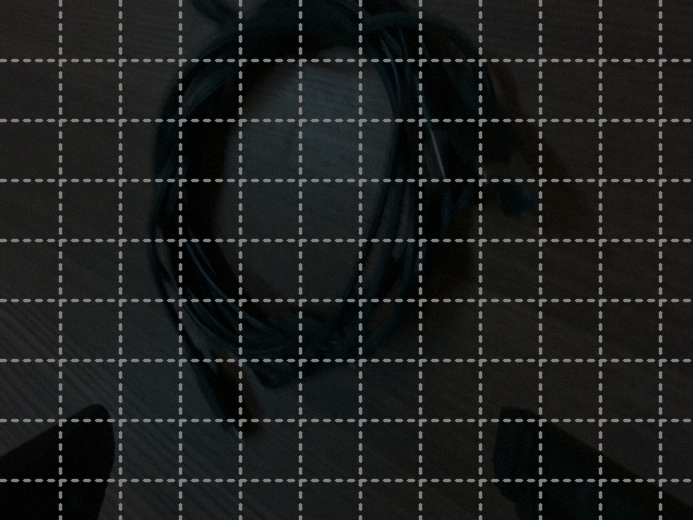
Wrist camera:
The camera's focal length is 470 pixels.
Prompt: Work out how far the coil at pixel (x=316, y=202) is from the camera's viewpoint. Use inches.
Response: 6.5

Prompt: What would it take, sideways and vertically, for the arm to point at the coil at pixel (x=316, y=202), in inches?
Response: right by 0.1, up by 0.8

